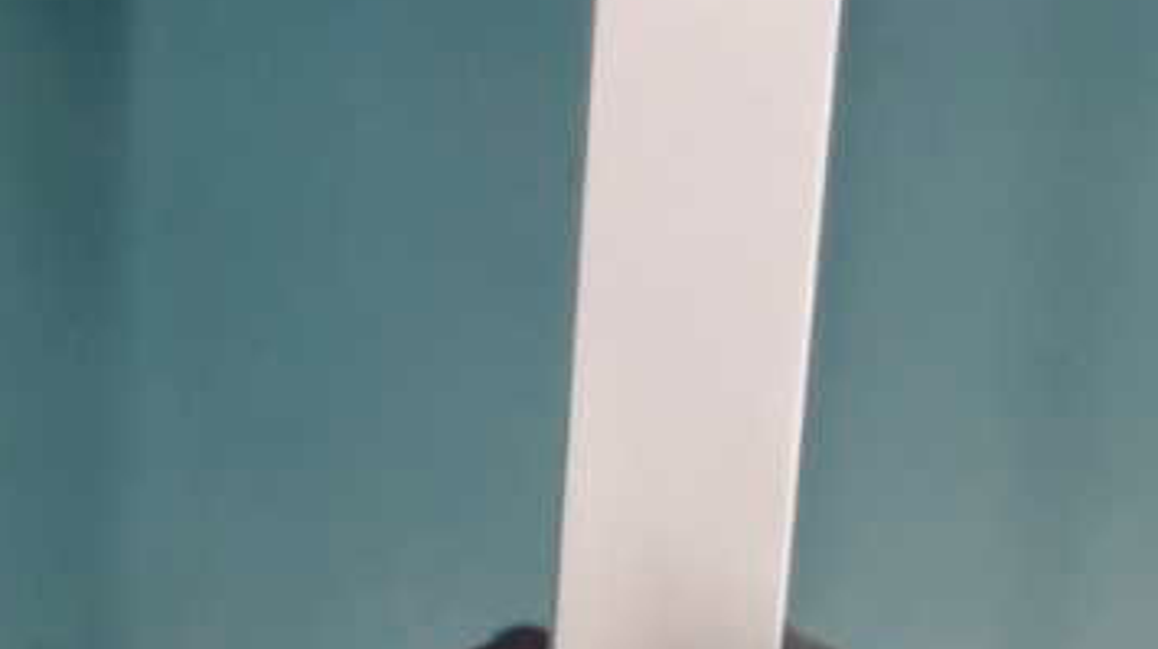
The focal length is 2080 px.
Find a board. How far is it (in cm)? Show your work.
Position in the image: (712, 282)
Edge pixels: (562, 523), (790, 539)
Size in pixels = √((790 - 562)² + (539 - 523)²) = 229 px
Real size ≈ 1.5 cm
Distance from the camera = focal length × real size / size in pixels = 2080 × 1.5 / 229 = 13.6 cm
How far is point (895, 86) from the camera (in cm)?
46.8
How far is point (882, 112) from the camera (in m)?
0.469
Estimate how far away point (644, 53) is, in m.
0.126
